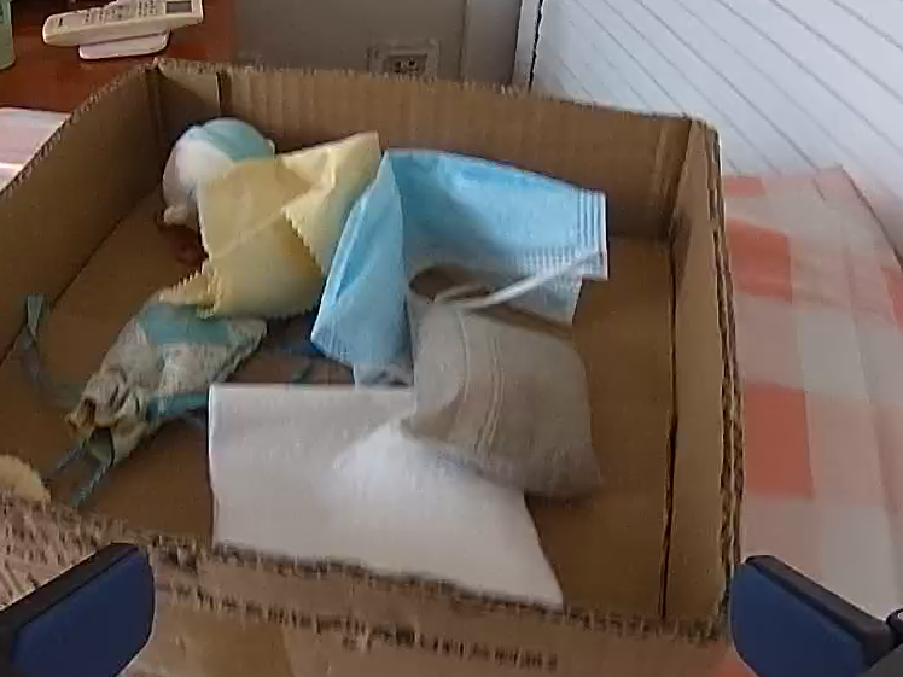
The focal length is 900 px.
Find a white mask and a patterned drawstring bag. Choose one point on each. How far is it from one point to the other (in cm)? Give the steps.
White mask: at (356, 489), depth: about 26.1 cm
Patterned drawstring bag: at (163, 368), depth: about 28.2 cm
Gap across the image: about 7.4 cm
Depth gap = 28.2 - 26.1 = 2.1 cm
Straight-line distance = sqrt(gap across the image^2 + depth gap^2) = sqrt(7.4^2 + 2.1^2) = 7.7 cm
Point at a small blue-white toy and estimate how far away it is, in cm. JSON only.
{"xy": [217, 151], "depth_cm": 34.9}
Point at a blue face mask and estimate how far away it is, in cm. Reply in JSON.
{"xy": [441, 247], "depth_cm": 33.7}
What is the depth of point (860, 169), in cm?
46.5
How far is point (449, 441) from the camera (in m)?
0.25
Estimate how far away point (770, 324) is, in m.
0.37
